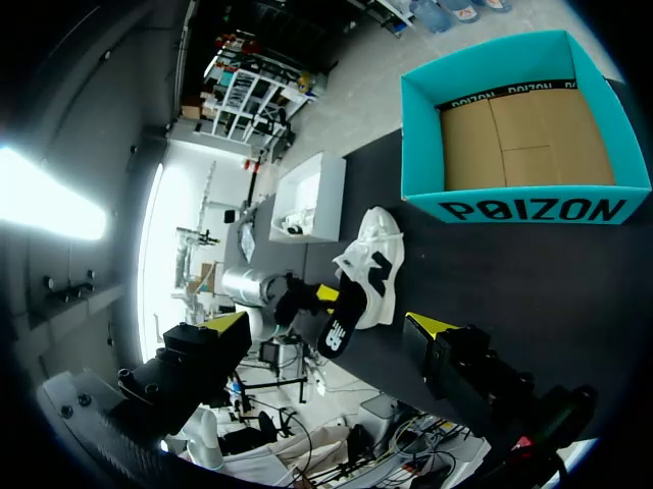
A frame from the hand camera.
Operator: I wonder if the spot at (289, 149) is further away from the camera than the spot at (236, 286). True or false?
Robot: True
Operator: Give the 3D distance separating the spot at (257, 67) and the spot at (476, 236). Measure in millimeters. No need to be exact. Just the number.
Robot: 3294
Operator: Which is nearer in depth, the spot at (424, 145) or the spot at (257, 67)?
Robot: spot at (424, 145)
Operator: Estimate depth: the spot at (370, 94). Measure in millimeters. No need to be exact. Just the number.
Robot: 1902
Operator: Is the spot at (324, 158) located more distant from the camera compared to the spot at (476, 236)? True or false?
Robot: True
